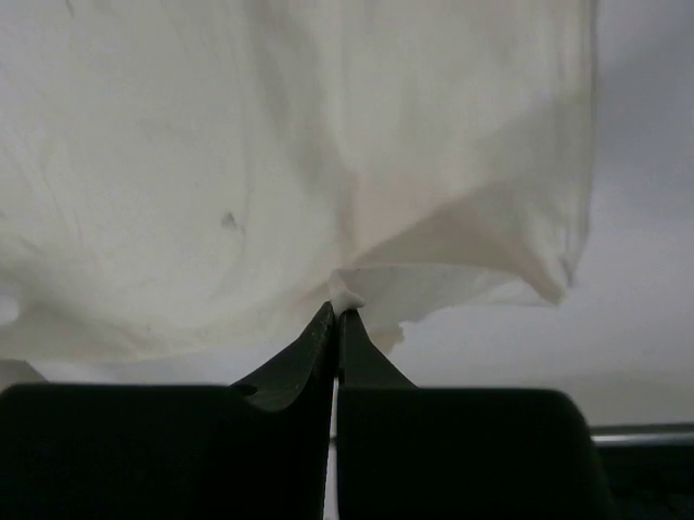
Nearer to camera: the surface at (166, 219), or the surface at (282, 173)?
The surface at (282, 173).

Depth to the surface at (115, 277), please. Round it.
About 0.41 meters.

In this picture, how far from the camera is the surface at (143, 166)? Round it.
About 0.31 meters.

